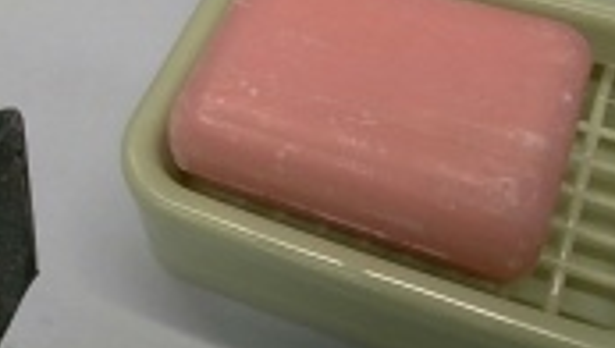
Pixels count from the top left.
Is the point at [133, 264] more than 30 cm from where the picture was taken?
(A) Yes (B) No
=> B
Estimate how far from the lens the point at [503, 175] is.
(A) 6.7 cm (B) 14.2 cm
=> B
Report the depth value at the point at [385, 339].
(A) 16.4 cm (B) 36.1 cm (C) 11.0 cm (D) 24.3 cm
=> A
